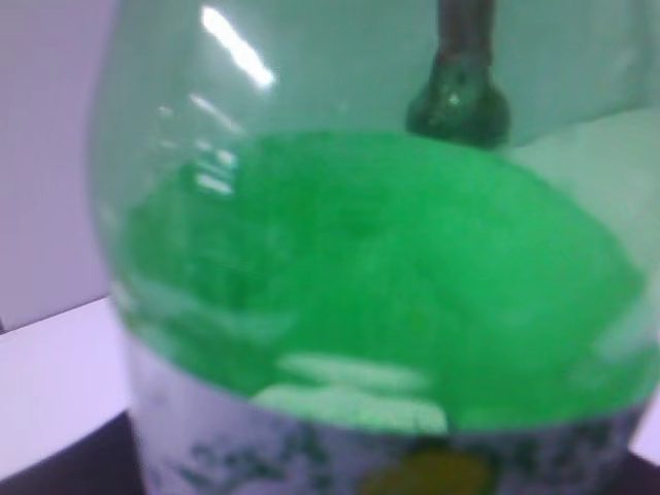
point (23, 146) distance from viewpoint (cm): 29.7
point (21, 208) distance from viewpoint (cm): 31.4
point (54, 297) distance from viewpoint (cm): 34.3
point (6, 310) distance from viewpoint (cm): 32.3
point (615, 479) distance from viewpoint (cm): 6.5
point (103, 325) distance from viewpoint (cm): 29.8
